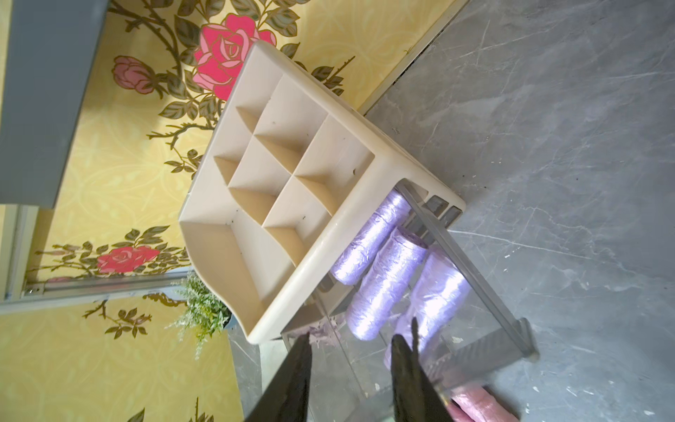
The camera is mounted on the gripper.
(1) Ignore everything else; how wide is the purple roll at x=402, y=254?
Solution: The purple roll at x=402, y=254 is approximately 3.6 cm in width.
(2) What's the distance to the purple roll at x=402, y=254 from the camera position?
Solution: The purple roll at x=402, y=254 is at a depth of 20.1 cm.
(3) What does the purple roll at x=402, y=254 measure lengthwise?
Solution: Measured along its longest side, the purple roll at x=402, y=254 is about 10.5 cm.
